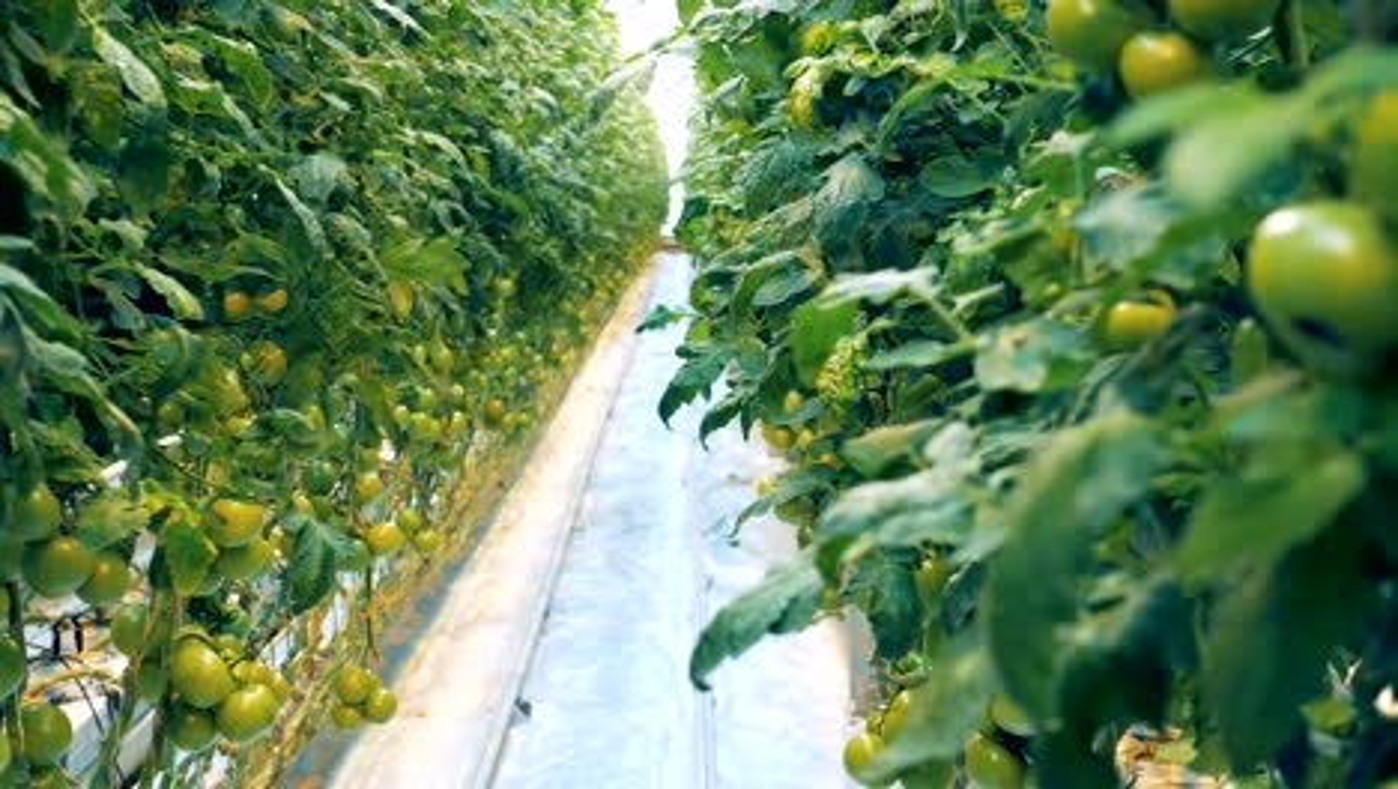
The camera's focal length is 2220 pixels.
Along whichever side is longest, how long is the green tomato at <1160, 64>? Roughly is fine. Write numbers in words.
Six centimetres
Camera-to-green tomato at <1160, 64> range? Roughly is fine. Write numbers in words.
One hundred forty-six centimetres
